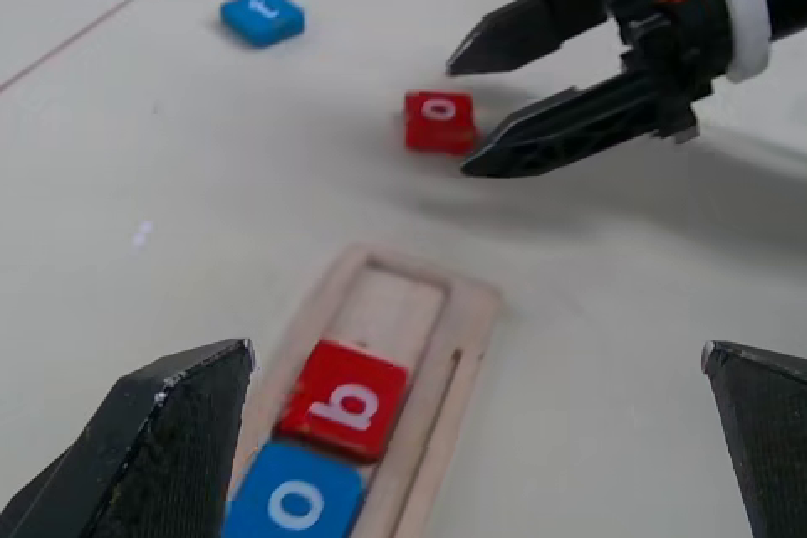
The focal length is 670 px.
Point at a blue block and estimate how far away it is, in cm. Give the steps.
Position in the image: (297, 501)
Endpoints: (240, 488), (348, 533)
Span in pixels = √((348 - 240)² + (533 - 488)²) = 117 px
Real span ≈ 3.2 cm
Depth = focal length × real span / span in pixels = 670 × 3.2 / 117 = 18.3 cm
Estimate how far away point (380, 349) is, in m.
0.220
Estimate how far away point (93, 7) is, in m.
0.313
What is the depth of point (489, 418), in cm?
21.3
